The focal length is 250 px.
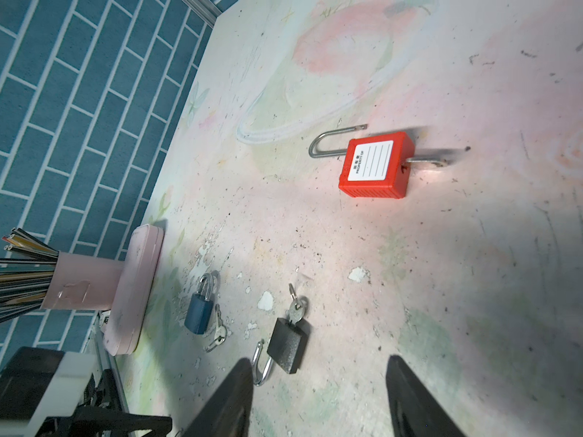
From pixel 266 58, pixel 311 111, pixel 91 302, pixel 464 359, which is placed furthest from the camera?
pixel 91 302

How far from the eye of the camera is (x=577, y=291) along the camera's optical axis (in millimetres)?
97

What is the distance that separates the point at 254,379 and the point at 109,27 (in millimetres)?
696

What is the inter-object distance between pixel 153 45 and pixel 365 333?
28.74 inches

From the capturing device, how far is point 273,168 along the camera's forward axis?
29.0cm

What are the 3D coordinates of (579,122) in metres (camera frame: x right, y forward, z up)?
(0.146, 0.112, 0.046)

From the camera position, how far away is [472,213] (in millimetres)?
135

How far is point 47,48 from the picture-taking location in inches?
20.33

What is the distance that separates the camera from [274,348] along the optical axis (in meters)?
0.198

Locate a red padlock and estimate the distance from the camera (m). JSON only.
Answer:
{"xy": [376, 166], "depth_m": 0.166}

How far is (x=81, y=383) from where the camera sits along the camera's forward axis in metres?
0.184

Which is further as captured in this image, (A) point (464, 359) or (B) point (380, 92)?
(B) point (380, 92)

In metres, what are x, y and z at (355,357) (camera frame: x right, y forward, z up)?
(0.044, 0.160, -0.089)

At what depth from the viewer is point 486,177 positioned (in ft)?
0.442

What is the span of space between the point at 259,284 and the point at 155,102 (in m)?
0.577

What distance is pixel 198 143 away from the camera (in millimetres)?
483

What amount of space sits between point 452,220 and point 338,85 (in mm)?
175

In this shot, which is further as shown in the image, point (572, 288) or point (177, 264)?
point (177, 264)
